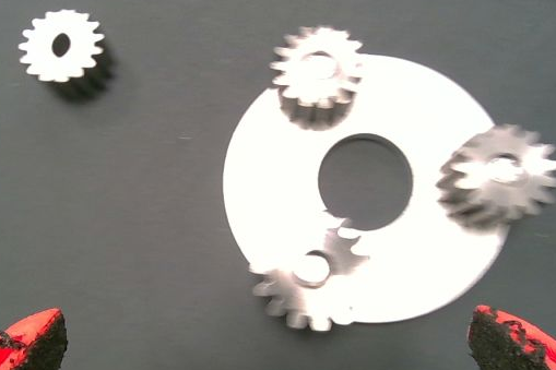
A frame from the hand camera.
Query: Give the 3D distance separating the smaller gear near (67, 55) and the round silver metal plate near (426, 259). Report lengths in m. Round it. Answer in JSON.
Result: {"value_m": 0.21}
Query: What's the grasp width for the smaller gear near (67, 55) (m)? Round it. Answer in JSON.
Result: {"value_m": 0.05}
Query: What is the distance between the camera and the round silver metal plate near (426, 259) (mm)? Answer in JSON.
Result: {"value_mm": 200}
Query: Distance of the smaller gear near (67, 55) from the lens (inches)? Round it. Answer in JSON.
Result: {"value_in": 9}
